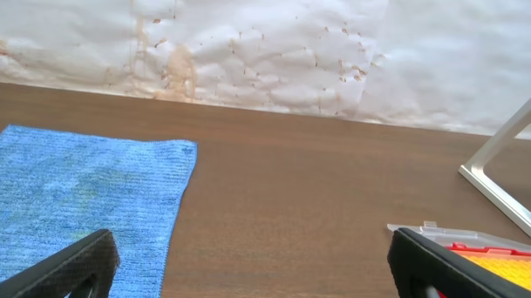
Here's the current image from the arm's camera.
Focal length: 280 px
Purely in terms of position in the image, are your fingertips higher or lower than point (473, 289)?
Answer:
Higher.
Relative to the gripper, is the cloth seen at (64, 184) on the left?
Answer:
Yes.
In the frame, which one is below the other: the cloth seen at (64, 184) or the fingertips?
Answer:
The fingertips.
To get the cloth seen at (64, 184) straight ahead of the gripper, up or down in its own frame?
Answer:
Down.
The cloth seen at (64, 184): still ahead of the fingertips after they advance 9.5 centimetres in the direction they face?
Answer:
Yes.
